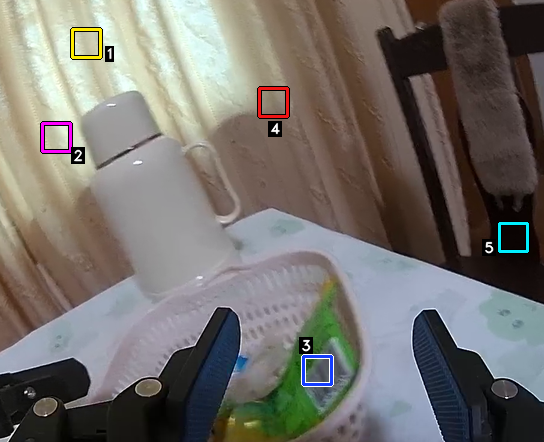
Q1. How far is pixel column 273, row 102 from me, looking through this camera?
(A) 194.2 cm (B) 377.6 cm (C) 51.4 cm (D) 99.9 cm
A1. (D)

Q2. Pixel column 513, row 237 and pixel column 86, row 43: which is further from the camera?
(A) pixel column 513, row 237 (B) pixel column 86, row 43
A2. (B)

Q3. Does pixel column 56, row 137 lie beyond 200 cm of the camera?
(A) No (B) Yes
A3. (A)

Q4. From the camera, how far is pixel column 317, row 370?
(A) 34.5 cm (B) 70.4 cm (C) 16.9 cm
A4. (C)

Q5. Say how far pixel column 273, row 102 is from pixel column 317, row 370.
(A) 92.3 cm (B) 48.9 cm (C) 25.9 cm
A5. (A)

